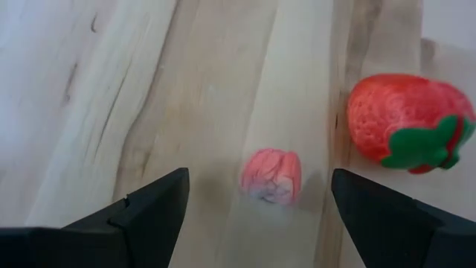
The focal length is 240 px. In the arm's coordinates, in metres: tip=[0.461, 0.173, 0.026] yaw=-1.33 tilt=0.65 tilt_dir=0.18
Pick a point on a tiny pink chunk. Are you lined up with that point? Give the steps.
Tiny pink chunk: at (271, 172)
Where the gripper would land if lowered straight down: (262, 178)
Gap right in the image ≈ 0.002 m
Gap up in the image ≈ 0.001 m
Image right, in the arm's axes = (cos(yaw), sin(yaw)) = (cos(-1.33), sin(-1.33)) = (0.238, -0.971)
Image up, in the arm's axes = (-sin(yaw), cos(yaw)) = (0.971, 0.238)
Move = gap right · image right + gap up · image up = 0.002 · (0.238, -0.971) + 0.001 · (0.971, 0.238) = (0.001, -0.002) m
Target = tip + move = (0.461, 0.173) + (0.001, -0.002) = (0.462, 0.171) m
Distance to move = √(0.001² + (-0.002)²) = 0.002 m
Lined up (within 0.02 m)? 0.002 < 0.02, so yes
